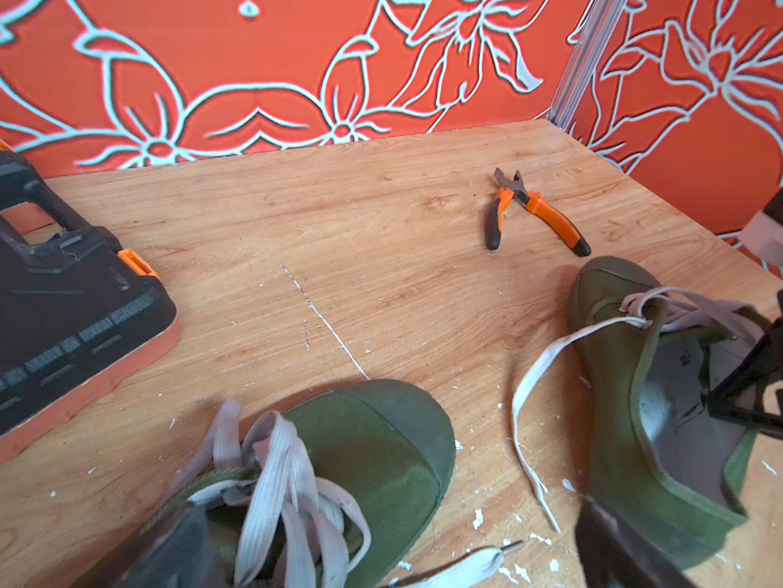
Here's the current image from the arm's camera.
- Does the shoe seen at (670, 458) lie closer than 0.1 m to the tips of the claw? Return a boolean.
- false
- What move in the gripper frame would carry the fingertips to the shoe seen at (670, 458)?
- right: 0.175 m, down: 0.099 m and forward: 0.107 m
